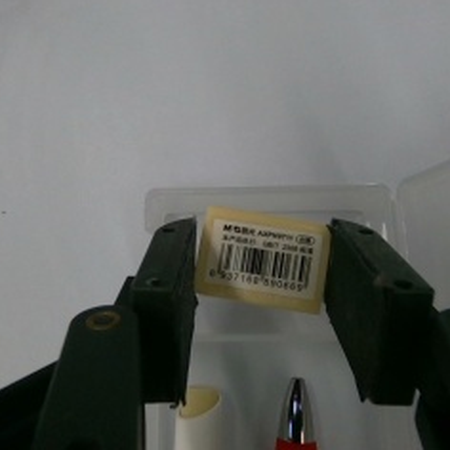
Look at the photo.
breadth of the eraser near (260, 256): 0.027 m
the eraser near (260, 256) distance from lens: 0.086 m
